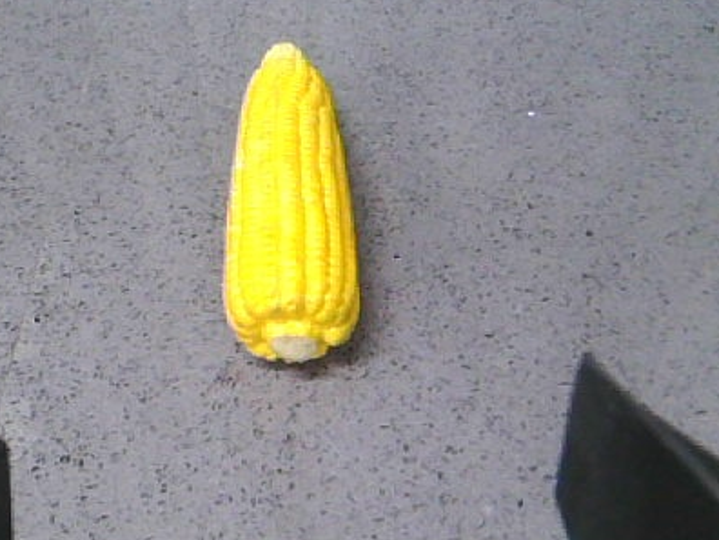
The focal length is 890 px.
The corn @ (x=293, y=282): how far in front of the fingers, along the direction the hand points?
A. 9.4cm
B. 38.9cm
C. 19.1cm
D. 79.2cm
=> C
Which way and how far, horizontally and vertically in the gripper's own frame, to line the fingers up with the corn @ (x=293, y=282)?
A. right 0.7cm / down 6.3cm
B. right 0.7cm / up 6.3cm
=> A
